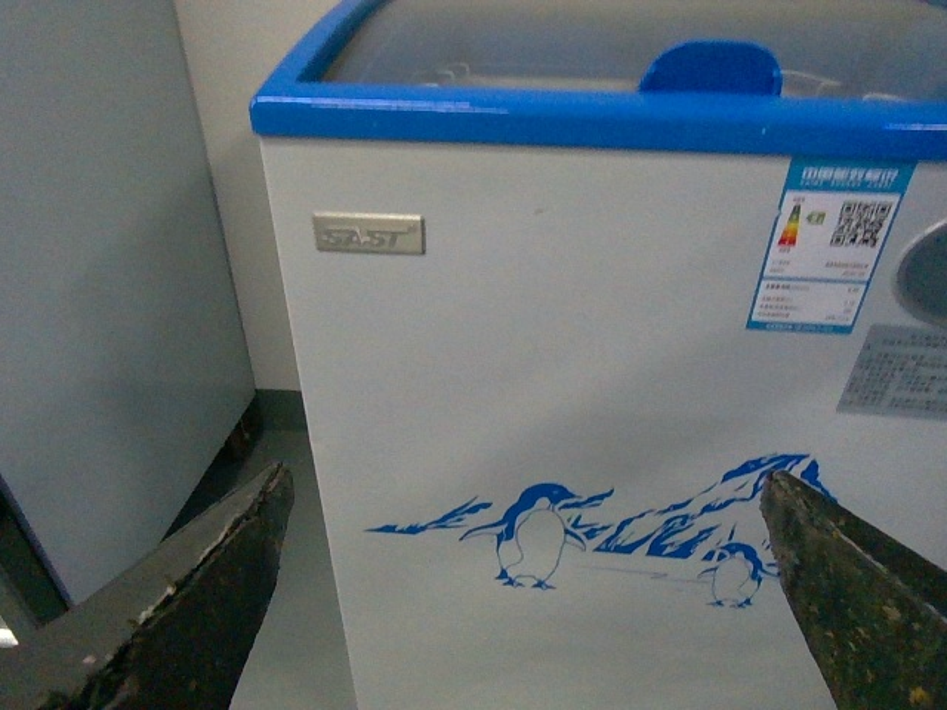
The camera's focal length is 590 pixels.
Along where the gripper points, the separation between its tips and the fridge seen at (x=613, y=252) is 27 centimeters.
To reach the fridge seen at (x=613, y=252), the hand has to go right.
